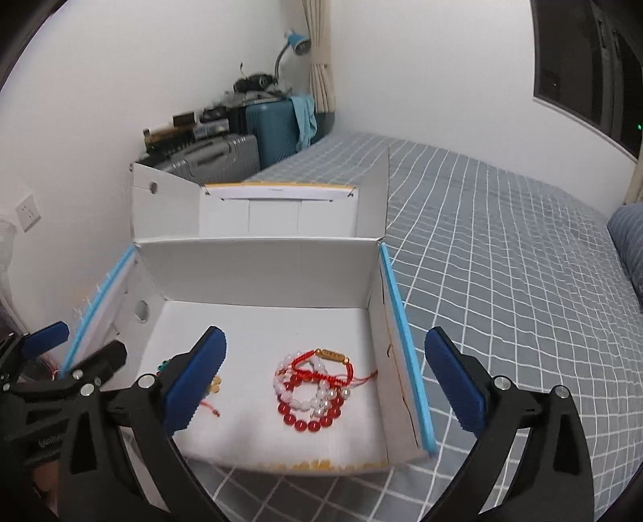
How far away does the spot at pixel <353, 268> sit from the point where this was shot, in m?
Measured from the camera, the spot at pixel <353, 268> is 0.299 meters away.
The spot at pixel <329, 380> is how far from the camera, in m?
The distance from the camera to the spot at pixel <329, 380> is 0.242 meters.
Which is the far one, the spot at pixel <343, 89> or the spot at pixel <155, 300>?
Of the two, the spot at pixel <343, 89> and the spot at pixel <155, 300>, the farther is the spot at pixel <343, 89>.
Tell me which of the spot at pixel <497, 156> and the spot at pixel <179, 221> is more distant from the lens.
In terms of distance to the camera, between the spot at pixel <497, 156> and the spot at pixel <179, 221> the larger belongs to the spot at pixel <497, 156>.
